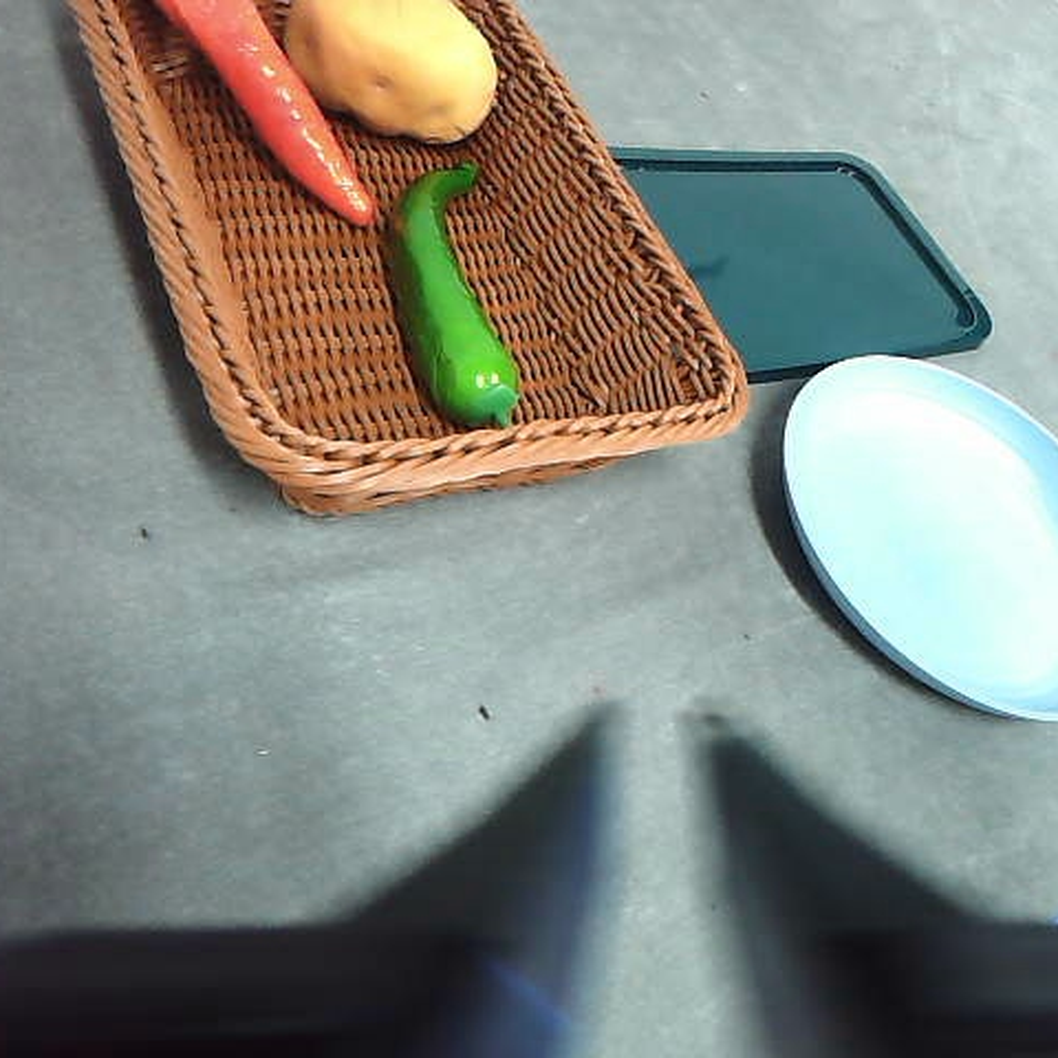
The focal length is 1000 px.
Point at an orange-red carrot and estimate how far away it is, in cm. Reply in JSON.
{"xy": [272, 91], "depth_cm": 38.5}
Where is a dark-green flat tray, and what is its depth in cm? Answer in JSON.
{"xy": [805, 254], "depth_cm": 56.4}
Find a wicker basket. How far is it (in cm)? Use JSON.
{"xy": [664, 287], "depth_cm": 40.6}
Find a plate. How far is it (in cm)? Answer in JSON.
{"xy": [970, 541], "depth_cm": 48.3}
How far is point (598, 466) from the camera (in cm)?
39.7
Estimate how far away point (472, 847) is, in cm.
9.2
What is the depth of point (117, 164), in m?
0.395
